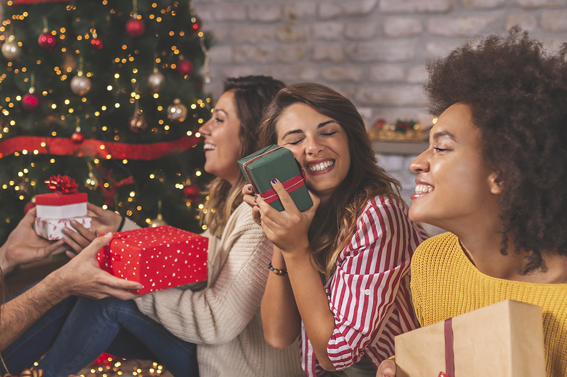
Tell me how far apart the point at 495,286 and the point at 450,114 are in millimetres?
319

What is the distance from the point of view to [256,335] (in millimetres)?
2113

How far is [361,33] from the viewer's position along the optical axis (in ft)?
12.7

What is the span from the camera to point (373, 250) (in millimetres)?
1702

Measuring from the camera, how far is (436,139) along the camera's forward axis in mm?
1371

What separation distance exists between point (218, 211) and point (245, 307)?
0.49 m

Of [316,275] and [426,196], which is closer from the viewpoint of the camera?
[426,196]

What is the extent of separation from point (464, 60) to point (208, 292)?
3.42 ft

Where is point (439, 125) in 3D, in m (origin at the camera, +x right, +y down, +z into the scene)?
(0.28, -0.11, 1.37)

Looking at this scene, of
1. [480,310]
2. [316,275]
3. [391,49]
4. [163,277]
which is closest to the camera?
[480,310]

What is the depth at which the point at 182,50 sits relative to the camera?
11.3 ft

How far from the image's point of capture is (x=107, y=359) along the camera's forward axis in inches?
98.9

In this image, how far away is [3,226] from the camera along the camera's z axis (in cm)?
320

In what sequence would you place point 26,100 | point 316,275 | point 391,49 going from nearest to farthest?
point 316,275, point 26,100, point 391,49

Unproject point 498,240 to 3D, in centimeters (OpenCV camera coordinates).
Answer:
(39, 10, 136)

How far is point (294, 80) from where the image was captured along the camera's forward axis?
4129mm

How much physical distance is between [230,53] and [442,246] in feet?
9.80

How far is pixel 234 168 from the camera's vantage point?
236cm

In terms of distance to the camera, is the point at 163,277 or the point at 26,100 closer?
the point at 163,277

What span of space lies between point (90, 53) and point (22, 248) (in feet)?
3.99

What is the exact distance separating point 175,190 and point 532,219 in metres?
2.31

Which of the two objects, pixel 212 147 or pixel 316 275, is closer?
pixel 316 275

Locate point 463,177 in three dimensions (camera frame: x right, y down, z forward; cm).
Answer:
(31, -2, 132)
